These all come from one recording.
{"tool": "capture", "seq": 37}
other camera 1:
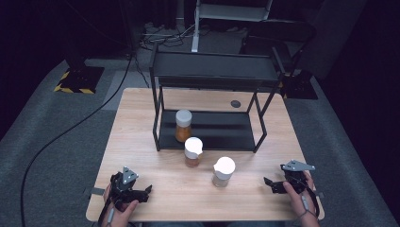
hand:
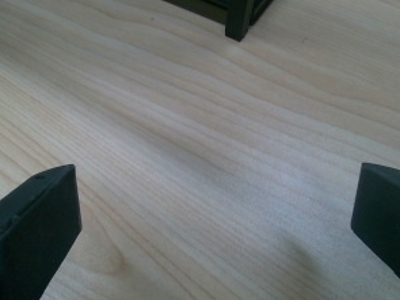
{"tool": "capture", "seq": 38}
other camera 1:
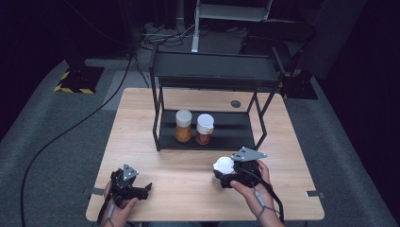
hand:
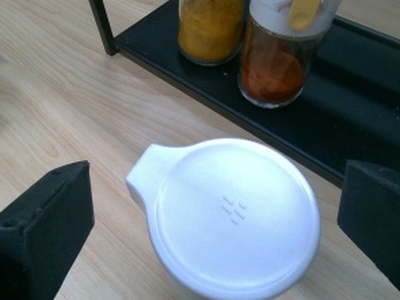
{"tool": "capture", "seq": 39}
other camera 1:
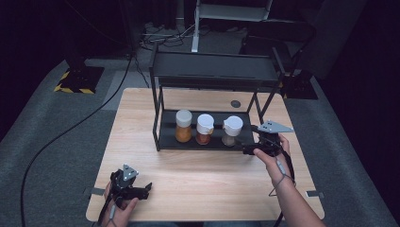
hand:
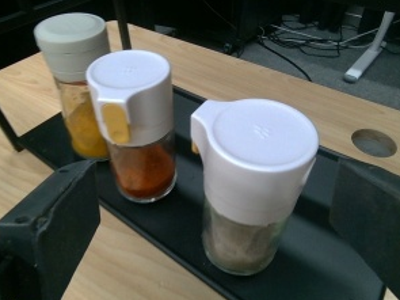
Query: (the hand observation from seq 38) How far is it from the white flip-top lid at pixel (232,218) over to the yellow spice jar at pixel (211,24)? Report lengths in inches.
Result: Around 8 inches.
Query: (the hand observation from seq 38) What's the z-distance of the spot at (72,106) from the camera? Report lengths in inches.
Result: 12 inches.
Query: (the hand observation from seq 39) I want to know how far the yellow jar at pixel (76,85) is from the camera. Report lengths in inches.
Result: It's roughly 10 inches from the lens.
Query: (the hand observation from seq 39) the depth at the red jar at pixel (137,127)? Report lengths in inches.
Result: Around 8 inches.
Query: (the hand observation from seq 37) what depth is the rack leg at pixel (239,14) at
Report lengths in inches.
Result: Around 6 inches.
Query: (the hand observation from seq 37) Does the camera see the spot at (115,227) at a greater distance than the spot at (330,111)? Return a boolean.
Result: false
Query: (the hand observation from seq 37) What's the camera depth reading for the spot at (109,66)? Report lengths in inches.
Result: About 6 inches from the camera.
